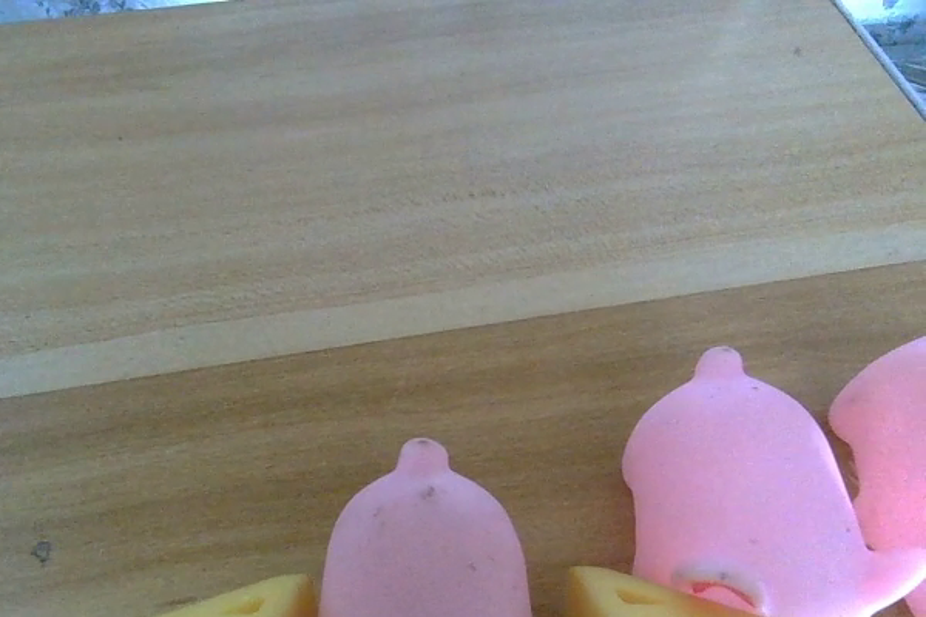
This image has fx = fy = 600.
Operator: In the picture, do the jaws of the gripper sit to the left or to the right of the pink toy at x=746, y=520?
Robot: Left
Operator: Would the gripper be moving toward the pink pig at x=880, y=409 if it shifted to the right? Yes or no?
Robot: Yes
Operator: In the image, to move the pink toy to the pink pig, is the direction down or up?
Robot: Up
